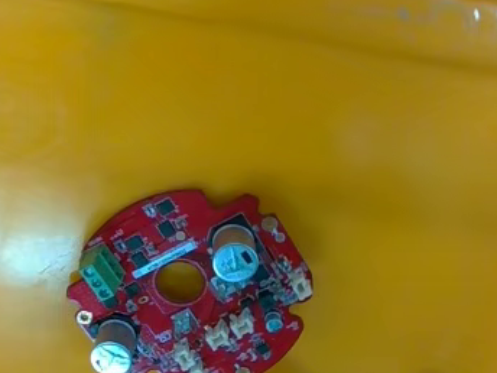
[request] If the green connector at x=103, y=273 were pushed directly away from the centre of the photo, which way would it move in the image, left or right?
[reply] left
[request] When grasped by the same hand, would the circuit board at x=226, y=334 stick out further from the fingers than the green connector?
[reply] yes
[request] Would the claim that the circuit board at x=226, y=334 is larger than the silver cylindrical component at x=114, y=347 be incorrect for the real objects?
[reply] no
